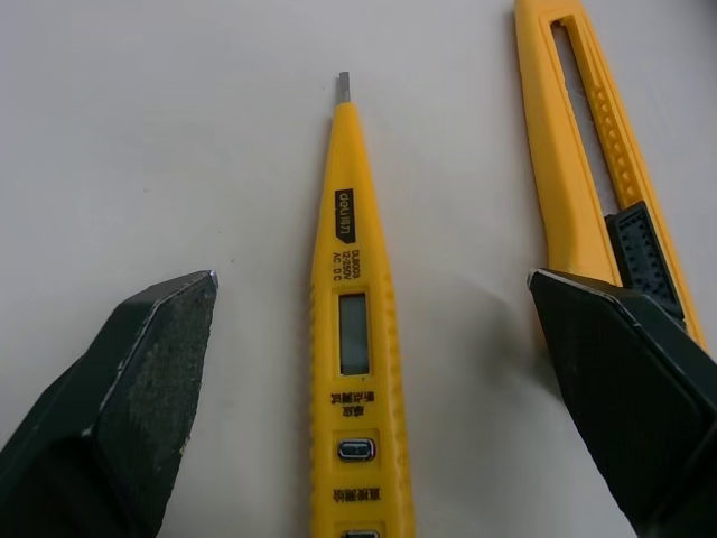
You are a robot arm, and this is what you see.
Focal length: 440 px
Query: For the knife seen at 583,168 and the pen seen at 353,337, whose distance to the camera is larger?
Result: From the camera's viewpoint, the farther of the knife seen at 583,168 and the pen seen at 353,337 is the knife.
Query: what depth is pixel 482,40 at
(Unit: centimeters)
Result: Pixel 482,40 sits 14.3cm from the camera.
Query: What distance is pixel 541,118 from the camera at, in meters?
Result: Measured from the camera, pixel 541,118 is 0.126m away.
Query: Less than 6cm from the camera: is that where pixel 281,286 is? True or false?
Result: False
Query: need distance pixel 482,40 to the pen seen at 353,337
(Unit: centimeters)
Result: distance from pixel 482,40 to the pen seen at 353,337 is roughly 11.1cm
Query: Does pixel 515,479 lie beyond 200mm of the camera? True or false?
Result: False
